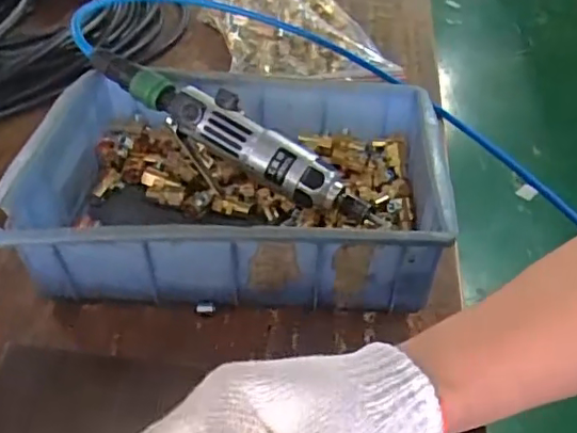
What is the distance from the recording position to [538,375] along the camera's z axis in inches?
12.28

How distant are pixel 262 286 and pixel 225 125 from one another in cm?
13.2

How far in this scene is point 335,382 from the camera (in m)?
0.259

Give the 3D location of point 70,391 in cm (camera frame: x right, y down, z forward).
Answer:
(-12.5, 10.2, 38.5)

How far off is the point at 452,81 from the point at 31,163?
2059mm

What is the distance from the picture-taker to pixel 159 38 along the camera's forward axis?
76.5cm

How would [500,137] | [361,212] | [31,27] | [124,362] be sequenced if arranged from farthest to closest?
[500,137] → [31,27] → [361,212] → [124,362]

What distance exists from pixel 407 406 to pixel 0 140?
0.486m

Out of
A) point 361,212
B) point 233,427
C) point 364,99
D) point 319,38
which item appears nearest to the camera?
point 233,427

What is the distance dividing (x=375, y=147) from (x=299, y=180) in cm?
11.8

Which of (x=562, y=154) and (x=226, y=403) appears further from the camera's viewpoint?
(x=562, y=154)

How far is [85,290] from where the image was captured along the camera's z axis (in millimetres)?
451

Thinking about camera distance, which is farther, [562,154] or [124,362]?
[562,154]

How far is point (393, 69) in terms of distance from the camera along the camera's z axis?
68.8cm

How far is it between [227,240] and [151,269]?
0.207 feet

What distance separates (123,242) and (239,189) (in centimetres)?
14.7

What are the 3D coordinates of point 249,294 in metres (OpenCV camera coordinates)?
(-0.026, 0.055, 0.447)

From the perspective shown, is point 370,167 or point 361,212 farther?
point 370,167

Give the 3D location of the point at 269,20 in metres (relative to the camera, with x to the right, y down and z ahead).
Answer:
(-0.019, -0.218, 0.685)

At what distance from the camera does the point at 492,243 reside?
1.538m

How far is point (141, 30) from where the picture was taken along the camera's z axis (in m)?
0.776

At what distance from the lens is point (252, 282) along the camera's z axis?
437 millimetres

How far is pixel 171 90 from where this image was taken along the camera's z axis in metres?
0.513
